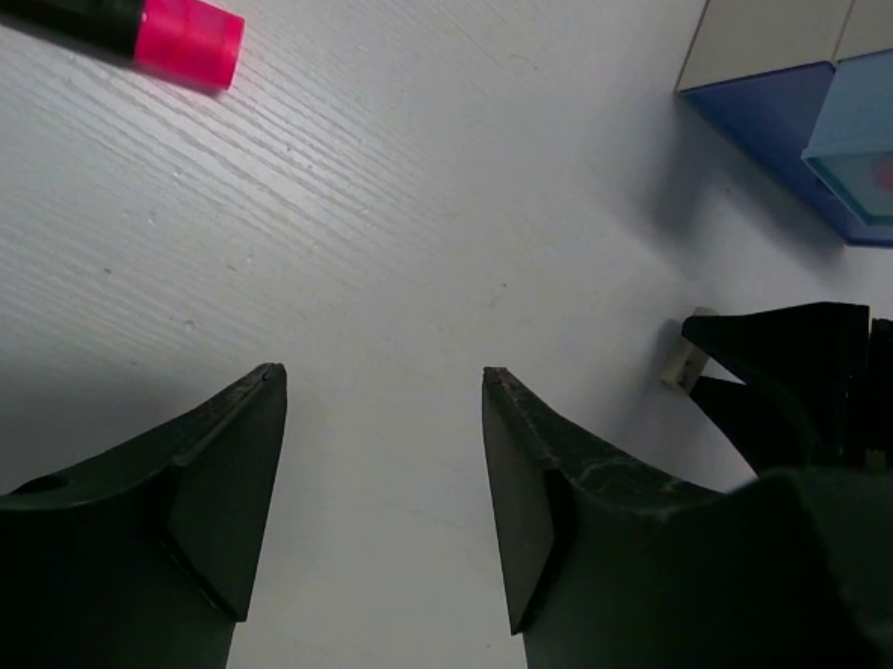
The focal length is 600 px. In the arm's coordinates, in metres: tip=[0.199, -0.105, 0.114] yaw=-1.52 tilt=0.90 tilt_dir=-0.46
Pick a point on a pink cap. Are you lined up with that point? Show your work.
Pink cap: at (191, 41)
Spot straight below the gripper: (254, 325)
Offset right in the image ≈ -0.024 m
Offset up in the image ≈ 0.100 m
Image right, in the arm's axes = (cos(yaw), sin(yaw)) = (cos(-1.52), sin(-1.52)) = (0.051, -0.999)
Image up, in the arm's axes = (-sin(yaw), cos(yaw)) = (0.999, 0.051)
Move = offset right * image right + offset up * image up = -0.024 * (0.051, -0.999) + 0.100 * (0.999, 0.051) = (0.099, 0.029) m
Goal = tip + move = (0.199, -0.105) + (0.099, 0.029) = (0.298, -0.076) m
Length of the move = sqrt(0.099^2 + 0.029^2) = 0.103 m
Lined up (within 0.02 m)? 0.103 >= 0.02, so no
